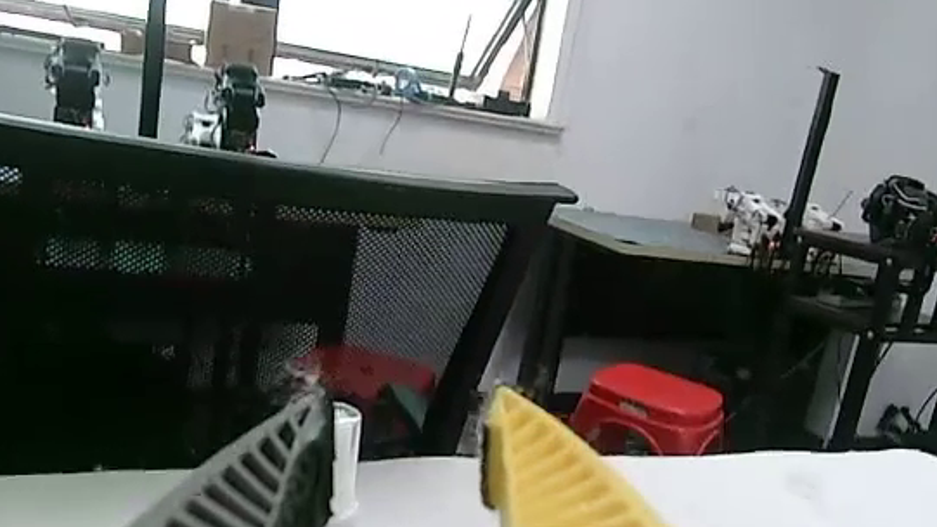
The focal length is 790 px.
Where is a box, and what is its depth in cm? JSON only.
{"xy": [239, 30], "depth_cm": 181.5}
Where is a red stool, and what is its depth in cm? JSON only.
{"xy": [639, 409], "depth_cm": 158.8}
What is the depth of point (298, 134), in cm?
204.5
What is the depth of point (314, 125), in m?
2.051
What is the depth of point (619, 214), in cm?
227.7
